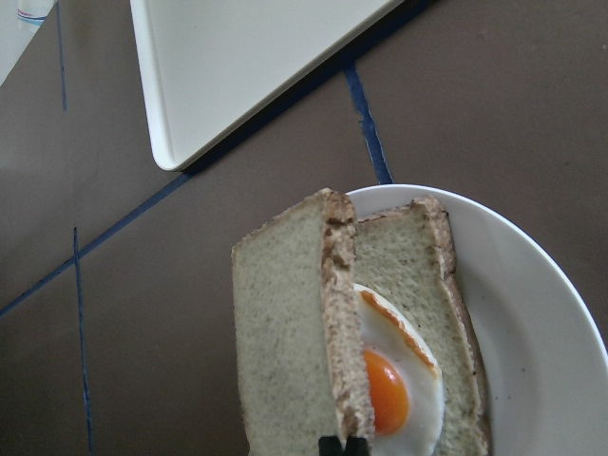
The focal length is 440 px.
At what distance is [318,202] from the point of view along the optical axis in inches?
6.08

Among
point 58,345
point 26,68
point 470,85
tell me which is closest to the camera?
point 470,85

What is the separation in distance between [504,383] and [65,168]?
57.9 cm

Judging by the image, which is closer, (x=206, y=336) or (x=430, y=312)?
(x=430, y=312)

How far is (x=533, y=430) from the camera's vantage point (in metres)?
0.185

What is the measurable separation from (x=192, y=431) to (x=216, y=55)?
1.070ft

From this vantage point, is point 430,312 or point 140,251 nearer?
point 430,312

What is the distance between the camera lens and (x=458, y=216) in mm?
202

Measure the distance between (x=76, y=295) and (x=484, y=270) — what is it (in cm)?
47.3

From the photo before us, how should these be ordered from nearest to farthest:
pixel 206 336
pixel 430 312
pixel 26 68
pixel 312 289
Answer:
pixel 312 289 → pixel 430 312 → pixel 206 336 → pixel 26 68

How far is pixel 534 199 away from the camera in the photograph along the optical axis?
215 mm

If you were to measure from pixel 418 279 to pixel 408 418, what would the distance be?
0.063 m

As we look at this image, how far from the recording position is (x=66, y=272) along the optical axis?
1.759 feet

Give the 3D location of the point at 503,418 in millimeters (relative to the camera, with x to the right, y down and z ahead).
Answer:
(89, 86, 196)

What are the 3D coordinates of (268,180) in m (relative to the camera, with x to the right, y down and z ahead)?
(-0.028, -0.035, 0.337)

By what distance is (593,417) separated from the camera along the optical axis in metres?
0.168

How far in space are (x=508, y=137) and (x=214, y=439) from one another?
29.5cm

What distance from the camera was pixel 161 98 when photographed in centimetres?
43.6

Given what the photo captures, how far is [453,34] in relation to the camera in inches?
9.94

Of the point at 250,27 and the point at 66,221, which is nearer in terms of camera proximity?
the point at 250,27

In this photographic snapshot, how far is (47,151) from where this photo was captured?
2.062 feet

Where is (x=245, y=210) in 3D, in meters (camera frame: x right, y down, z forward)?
(-0.047, -0.013, 0.349)

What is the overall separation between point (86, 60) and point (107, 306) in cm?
33.7
